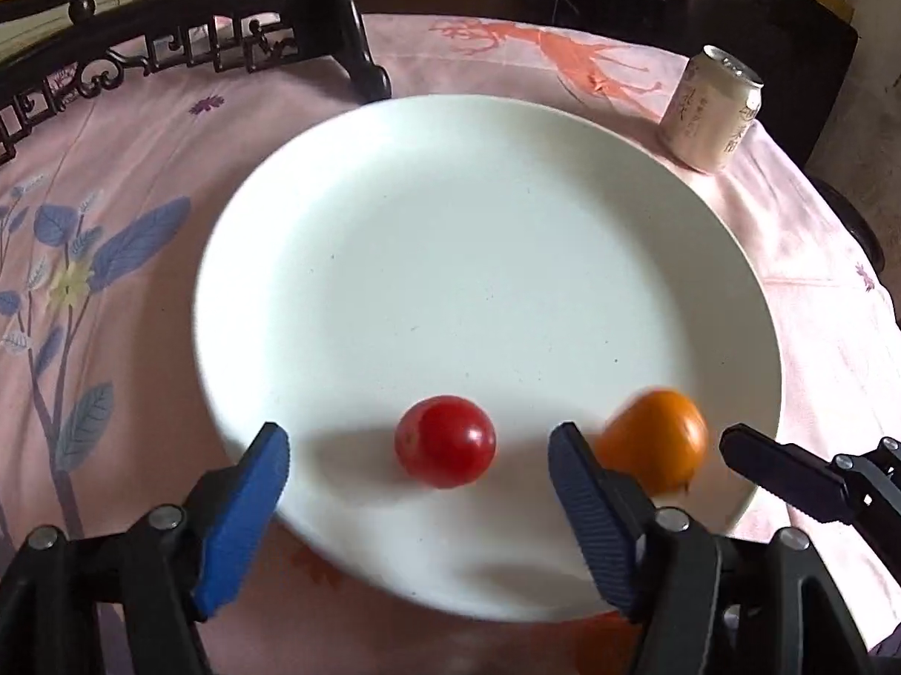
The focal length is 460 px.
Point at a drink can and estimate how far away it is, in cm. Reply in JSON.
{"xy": [711, 111], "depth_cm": 25.2}
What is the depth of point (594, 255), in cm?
21.8
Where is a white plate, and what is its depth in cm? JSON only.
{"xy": [505, 255], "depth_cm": 21.3}
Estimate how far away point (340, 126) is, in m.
0.215
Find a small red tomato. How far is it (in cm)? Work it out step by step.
Position in the image: (443, 436)
Edge pixels: (401, 418), (490, 463)
Apparent size = √((490 − 401)² + (463 − 418)²) = 100 px
Real size ≈ 3.0 cm
Distance = focal length × real size ÷ apparent size = 460 × 3.0 ÷ 100 = 13.8 cm
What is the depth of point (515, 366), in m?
0.181
